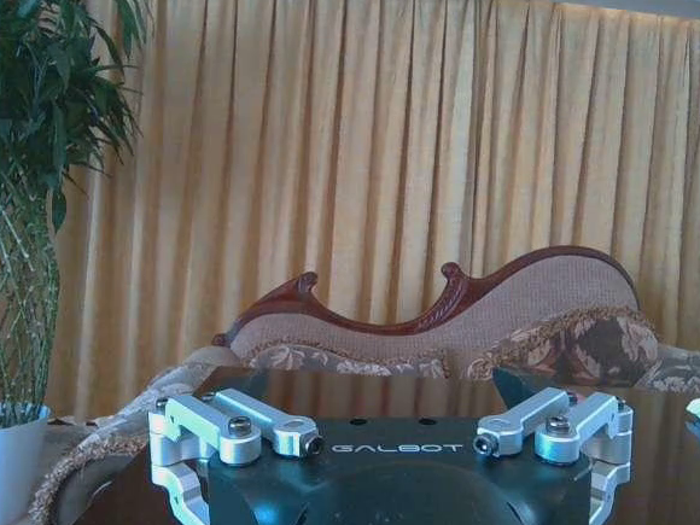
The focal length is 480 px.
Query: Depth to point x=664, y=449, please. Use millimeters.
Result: 458 millimeters
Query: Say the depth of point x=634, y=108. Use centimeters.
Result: 249.7 centimeters
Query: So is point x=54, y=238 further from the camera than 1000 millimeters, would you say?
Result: Yes
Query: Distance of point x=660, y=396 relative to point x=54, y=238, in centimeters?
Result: 234.1 centimeters
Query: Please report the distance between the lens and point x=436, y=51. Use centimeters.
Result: 237.0 centimeters
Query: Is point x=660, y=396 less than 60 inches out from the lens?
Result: Yes
